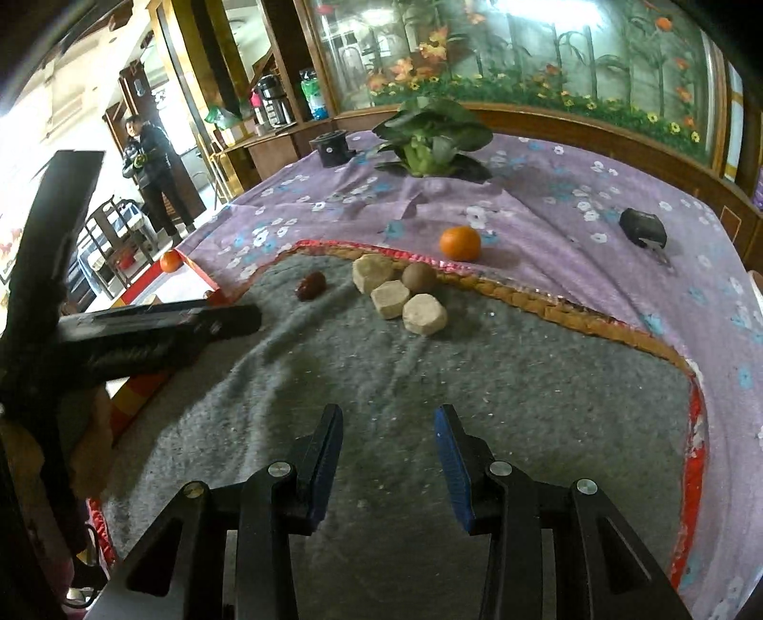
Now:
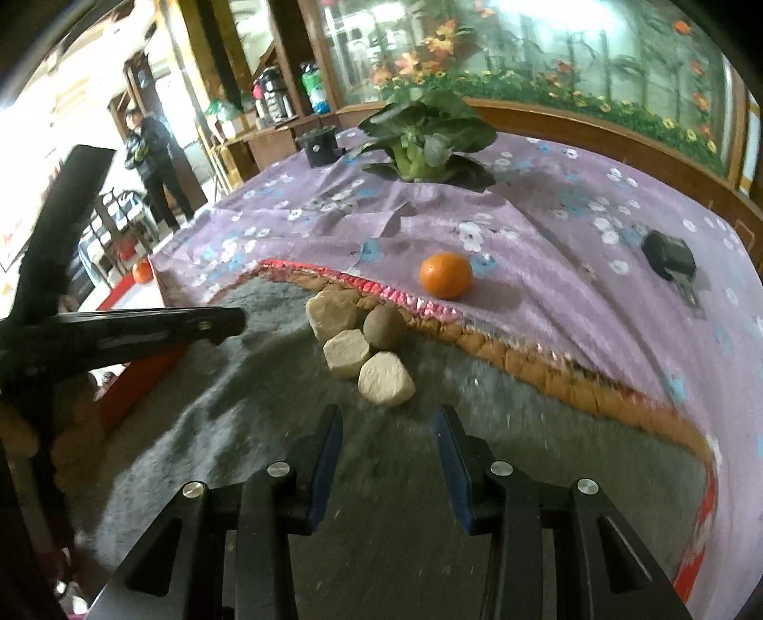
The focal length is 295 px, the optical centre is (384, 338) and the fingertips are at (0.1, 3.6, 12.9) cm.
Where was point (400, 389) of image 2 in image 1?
[438, 316]
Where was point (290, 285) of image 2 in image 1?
[330, 257]
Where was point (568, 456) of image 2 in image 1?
[570, 365]
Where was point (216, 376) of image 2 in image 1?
[269, 330]
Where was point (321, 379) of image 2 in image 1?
[368, 322]
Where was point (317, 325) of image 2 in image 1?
[365, 279]
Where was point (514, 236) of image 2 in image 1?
[512, 214]
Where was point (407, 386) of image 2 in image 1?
[443, 314]
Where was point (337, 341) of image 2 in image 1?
[382, 288]
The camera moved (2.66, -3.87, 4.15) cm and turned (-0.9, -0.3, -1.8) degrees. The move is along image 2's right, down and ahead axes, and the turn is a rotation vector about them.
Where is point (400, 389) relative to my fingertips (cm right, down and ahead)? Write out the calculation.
Match in image 1: (438, 316)
Lens distortion: small
With the camera's turn undone = (438, 316) rotated by (0.9, 0.3, 1.8) degrees = (440, 313)
Disparity in y = 313 − 389 = -76 px
Pixels from centre = 313 − 338 = -25 px
Depth = (focal length × move down − pixels from centre × move ahead) ÷ disparity = (295 × (-3.87) − (-25) × 4.15) ÷ (-76) = (-1141.65 − (-103.75)) ÷ (-76) = -1037.9 ÷ (-76) = 13.7 cm
Right of the camera = (x − centre x) × depth ÷ focal length = (400 − 384) × 13.7 ÷ 295 = 0.7 cm
Down from the camera = (y − centre y) × depth ÷ focal length = (389 − 338) × 13.7 ÷ 295 = 2.4 cm
Offset = (right, down, depth) − fingertips = (0.7, 2.4, 13.7) − (0.1, 3.6, 12.9) = (0.6, -1.2, 0.8) cm
Would closing now pinch that exact spot? maybe
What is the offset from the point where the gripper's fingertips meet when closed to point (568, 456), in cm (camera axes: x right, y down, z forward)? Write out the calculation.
Match in image 1: (570, 365)
Lens distortion: too large to triangulate
Depth ≈ 11.1 cm
Right of the camera ≈ 8.6 cm
Down from the camera ≈ 5.5 cm
Offset = (right, down, depth) − fingertips = (8.6, 5.5, 11.1) − (0.1, 3.6, 12.9) = (8.5, 1.9, -1.8) cm
Would closing now pinch that exact spot? no
